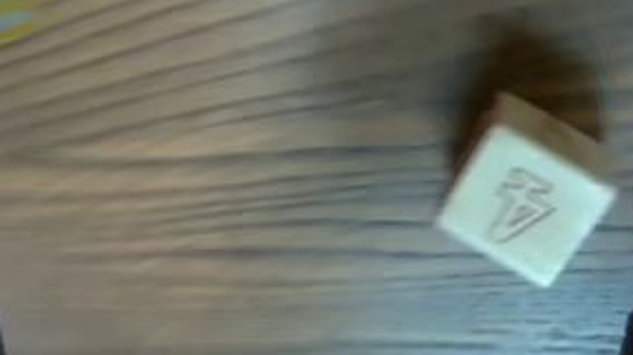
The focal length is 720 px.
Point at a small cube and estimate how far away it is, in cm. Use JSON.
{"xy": [530, 195], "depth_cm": 15.8}
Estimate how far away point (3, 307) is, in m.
0.255
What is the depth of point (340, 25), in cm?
19.3
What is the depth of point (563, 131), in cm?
17.3
